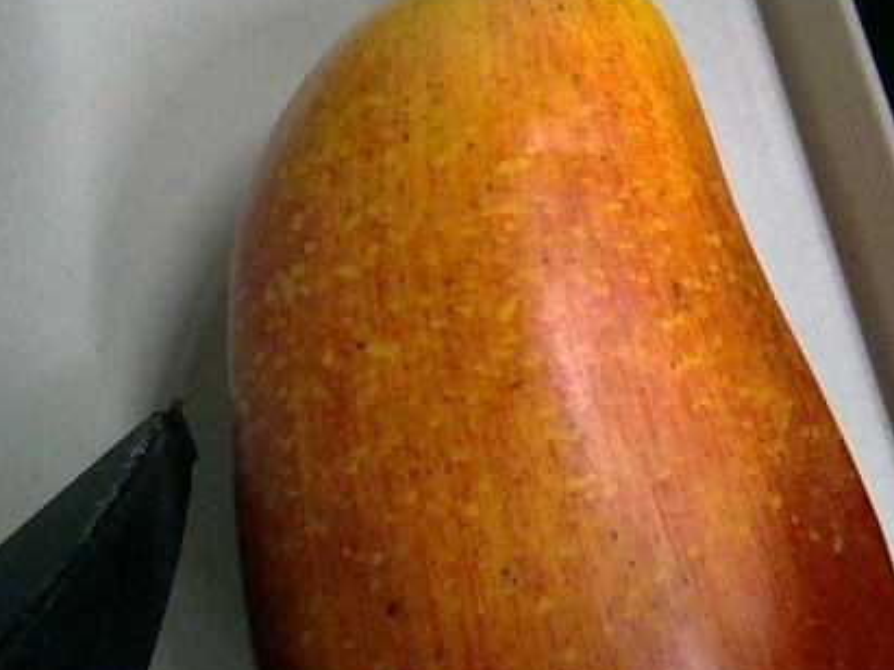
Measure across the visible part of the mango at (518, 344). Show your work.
Real size ≈ 5.4 cm
Edges: (233, 344), (797, 344)
Size in the image = 797 - 233 = 564 px
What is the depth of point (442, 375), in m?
0.071
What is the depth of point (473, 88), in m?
0.080
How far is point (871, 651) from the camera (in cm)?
7.4
